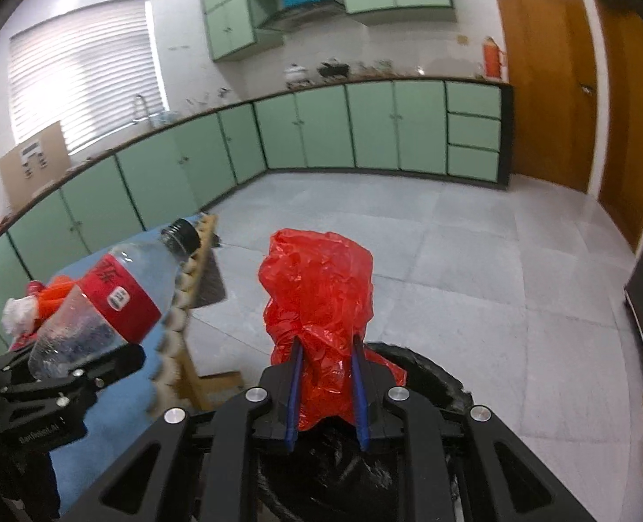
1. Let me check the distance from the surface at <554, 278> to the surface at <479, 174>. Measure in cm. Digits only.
101.3
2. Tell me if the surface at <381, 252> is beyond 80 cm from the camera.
Yes.
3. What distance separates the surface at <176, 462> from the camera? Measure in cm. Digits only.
4.5
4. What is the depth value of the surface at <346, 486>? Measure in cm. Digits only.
37.2
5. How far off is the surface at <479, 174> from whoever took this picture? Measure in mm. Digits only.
1586
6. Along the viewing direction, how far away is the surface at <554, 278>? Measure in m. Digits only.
0.842
